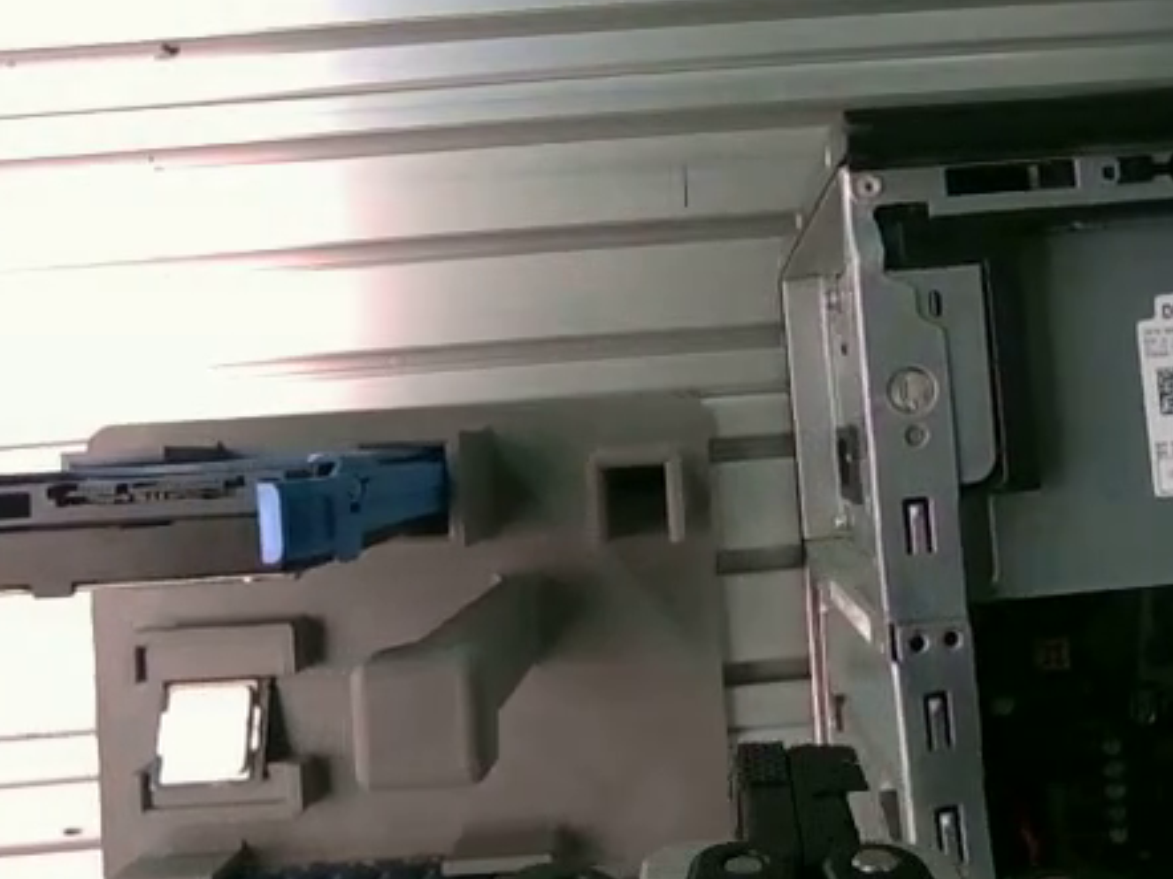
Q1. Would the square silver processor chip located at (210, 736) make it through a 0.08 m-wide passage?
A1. yes

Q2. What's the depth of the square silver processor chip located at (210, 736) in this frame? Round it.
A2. 35 cm

